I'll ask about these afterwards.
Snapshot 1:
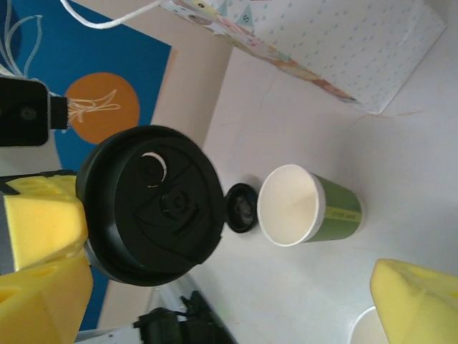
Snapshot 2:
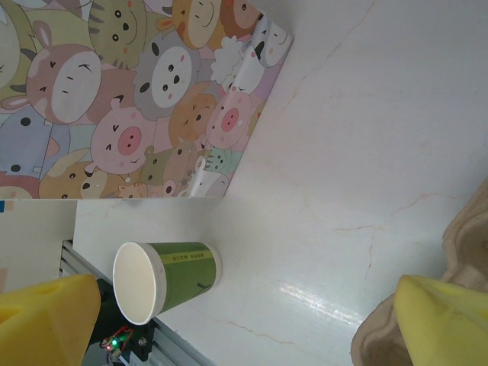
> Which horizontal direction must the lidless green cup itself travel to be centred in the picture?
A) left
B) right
B) right
